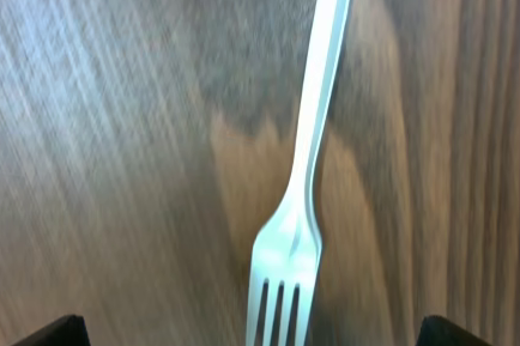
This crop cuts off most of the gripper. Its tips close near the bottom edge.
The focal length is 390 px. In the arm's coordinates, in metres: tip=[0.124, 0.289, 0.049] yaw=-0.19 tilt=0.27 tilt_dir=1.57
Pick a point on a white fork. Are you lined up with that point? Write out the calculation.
White fork: pixel (306, 196)
Where the gripper would land: (262, 252)
Offset right in the image ≈ 0.017 m
Offset up in the image ≈ 0.024 m
Image right, in the arm's axes = (cos(yaw), sin(yaw)) = (cos(-0.19), sin(-0.19)) = (0.982, -0.189)
Image up, in the arm's axes = (-sin(yaw), cos(yaw)) = (0.189, 0.982)
Move = offset right * image right + offset up * image up = 0.017 * (0.982, -0.189) + 0.024 * (0.189, 0.982) = (0.021, 0.020) m
Target = tip + move = (0.124, 0.289) + (0.021, 0.020) = (0.145, 0.309) m
Distance to move = sqrt(0.021^2 + 0.020^2) = 0.029 m
Lined up (within 0.02 m)? 0.029 >= 0.02, so no
